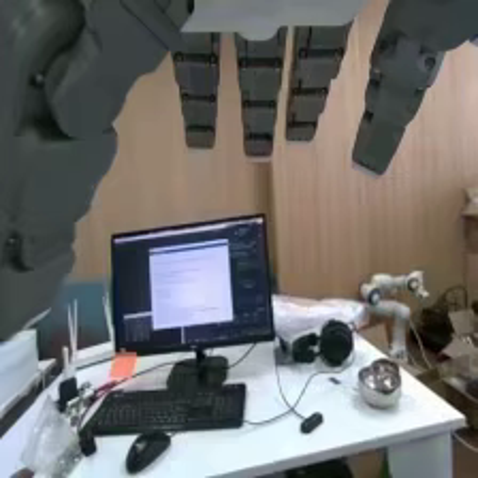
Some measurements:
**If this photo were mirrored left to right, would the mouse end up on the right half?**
yes

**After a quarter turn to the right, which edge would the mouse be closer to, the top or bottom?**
top

